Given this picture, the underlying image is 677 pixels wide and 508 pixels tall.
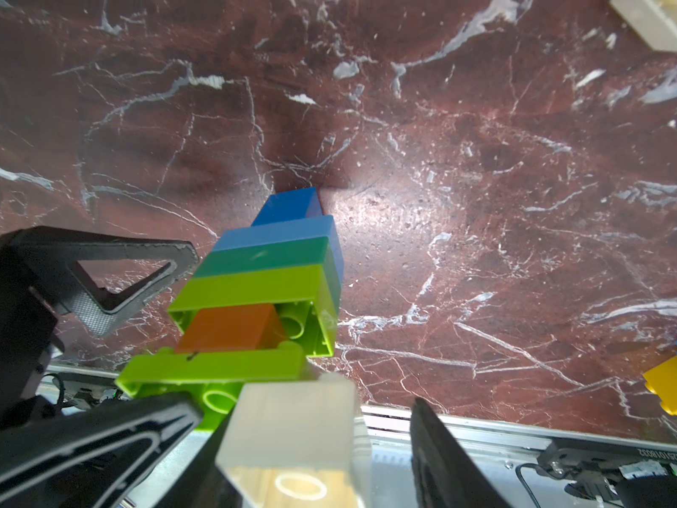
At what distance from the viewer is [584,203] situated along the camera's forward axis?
177mm

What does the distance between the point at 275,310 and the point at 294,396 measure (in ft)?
0.12

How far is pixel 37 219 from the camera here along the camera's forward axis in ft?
0.73

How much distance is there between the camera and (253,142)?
173 mm

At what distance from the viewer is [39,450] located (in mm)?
72

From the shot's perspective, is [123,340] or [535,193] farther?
[123,340]

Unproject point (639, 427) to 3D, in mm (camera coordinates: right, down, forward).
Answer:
(305, 164, 303)

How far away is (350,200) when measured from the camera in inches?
7.46

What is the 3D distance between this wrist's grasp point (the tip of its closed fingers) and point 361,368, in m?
0.21

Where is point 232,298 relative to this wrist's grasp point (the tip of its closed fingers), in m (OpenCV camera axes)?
(-0.040, -0.033, 0.018)

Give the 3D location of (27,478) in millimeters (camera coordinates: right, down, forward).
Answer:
(-80, 54, 72)

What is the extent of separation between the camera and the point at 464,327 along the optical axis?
0.807ft

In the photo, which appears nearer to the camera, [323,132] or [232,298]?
[232,298]

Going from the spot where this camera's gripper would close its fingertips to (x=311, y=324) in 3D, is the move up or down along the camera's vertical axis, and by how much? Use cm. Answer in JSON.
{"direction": "up", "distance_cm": 2.2}

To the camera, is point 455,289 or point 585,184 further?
point 455,289

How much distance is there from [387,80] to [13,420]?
22.1 centimetres

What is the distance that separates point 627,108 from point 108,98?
0.936ft

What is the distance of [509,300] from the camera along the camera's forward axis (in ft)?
0.74

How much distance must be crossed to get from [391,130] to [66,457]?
180 mm

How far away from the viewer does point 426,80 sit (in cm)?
14.8

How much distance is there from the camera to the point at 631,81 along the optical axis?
0.463 feet

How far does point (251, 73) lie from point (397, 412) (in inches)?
13.27

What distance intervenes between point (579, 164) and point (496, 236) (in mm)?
56

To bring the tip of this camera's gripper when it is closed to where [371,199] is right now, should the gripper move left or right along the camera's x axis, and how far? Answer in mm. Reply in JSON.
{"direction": "right", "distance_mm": 24}

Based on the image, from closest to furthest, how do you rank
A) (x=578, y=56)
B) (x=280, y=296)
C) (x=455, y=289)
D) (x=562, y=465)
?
(x=280, y=296), (x=578, y=56), (x=455, y=289), (x=562, y=465)

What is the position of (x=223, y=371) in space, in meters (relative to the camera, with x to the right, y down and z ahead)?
(-0.036, 0.035, 0.089)

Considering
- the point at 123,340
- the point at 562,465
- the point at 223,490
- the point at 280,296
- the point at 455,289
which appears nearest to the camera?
the point at 223,490
